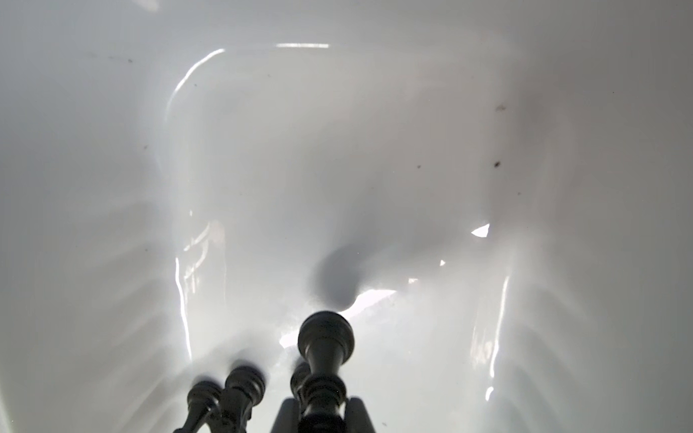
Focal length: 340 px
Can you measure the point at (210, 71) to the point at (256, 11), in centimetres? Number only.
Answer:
2.5
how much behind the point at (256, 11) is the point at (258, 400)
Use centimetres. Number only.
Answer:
4.2
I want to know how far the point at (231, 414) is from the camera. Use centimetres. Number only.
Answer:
13.3
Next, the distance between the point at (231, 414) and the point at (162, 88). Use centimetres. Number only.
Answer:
12.0
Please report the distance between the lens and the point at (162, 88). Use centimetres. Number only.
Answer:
11.6
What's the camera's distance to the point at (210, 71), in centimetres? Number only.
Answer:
11.4
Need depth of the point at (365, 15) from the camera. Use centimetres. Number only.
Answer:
10.3
